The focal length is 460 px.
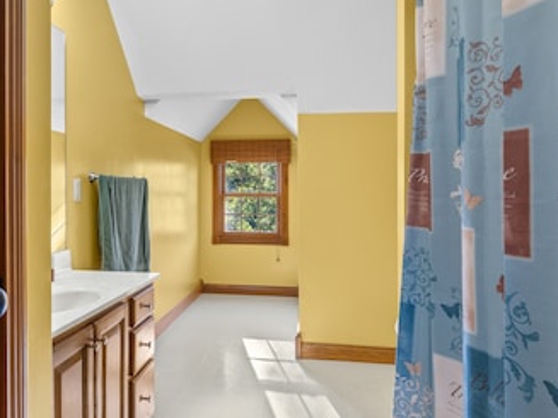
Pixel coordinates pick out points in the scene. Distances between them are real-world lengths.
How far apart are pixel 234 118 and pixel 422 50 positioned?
3.84 metres

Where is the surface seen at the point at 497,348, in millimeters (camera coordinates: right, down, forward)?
(499, 324, 1141)

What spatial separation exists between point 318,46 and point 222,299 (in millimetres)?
2980

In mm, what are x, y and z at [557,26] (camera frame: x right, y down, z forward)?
(502, -338, 890)

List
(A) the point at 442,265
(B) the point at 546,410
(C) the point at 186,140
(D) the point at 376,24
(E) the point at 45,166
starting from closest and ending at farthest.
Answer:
(B) the point at 546,410 < (E) the point at 45,166 < (A) the point at 442,265 < (D) the point at 376,24 < (C) the point at 186,140

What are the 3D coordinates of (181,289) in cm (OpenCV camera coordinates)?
(-100, 80, 450)

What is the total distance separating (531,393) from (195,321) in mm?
3498

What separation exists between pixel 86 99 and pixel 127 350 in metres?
1.46

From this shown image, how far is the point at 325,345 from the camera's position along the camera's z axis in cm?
333

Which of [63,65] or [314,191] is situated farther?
[314,191]

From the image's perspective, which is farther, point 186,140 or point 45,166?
point 186,140

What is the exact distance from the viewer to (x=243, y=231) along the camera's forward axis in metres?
5.38

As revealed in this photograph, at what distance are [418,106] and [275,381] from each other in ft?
6.43

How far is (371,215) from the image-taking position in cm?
333

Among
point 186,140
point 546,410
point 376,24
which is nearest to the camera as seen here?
point 546,410

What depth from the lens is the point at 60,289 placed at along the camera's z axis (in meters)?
1.81

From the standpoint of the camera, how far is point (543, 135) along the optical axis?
93cm

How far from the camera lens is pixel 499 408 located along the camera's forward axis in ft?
3.71

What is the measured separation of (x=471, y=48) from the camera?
1.23 metres

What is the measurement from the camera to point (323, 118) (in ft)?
10.9

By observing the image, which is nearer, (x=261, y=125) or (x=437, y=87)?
(x=437, y=87)

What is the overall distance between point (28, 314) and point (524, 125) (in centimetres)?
119

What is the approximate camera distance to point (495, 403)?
1138 millimetres
